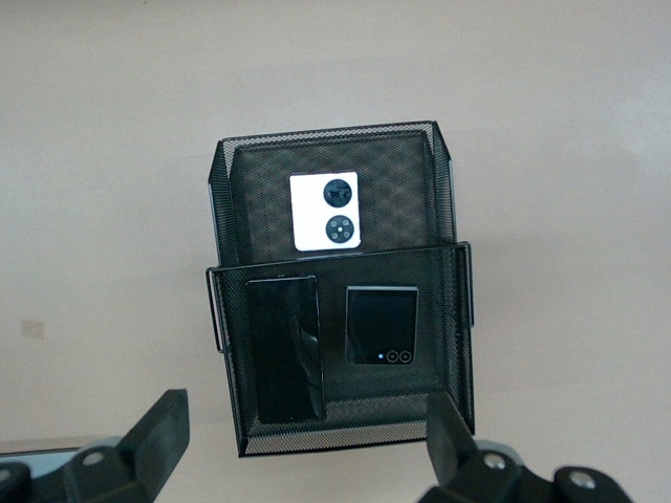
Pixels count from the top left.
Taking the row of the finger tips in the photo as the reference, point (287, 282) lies above it.
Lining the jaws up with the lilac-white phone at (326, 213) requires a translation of 0 cm right and 7 cm up.
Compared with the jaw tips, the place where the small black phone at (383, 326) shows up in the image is higher.
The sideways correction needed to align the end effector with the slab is 4 cm left.
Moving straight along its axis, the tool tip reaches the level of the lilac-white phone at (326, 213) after 30 cm.
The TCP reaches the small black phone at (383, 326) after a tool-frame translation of 6 cm right, 4 cm down and 25 cm forward.
